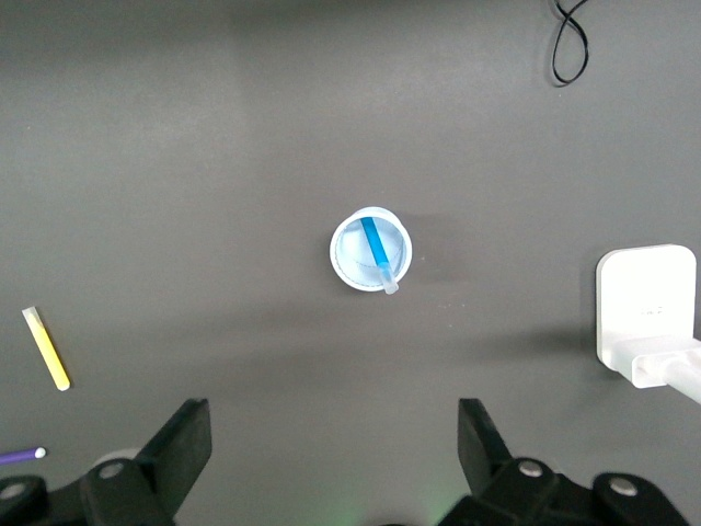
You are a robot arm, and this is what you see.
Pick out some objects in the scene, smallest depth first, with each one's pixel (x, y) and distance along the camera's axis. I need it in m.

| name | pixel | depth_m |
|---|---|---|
| blue marker | [388, 279] | 0.471 |
| white plastic device | [646, 295] | 0.552 |
| white plastic cup | [352, 258] | 0.562 |
| yellow marker | [33, 320] | 0.613 |

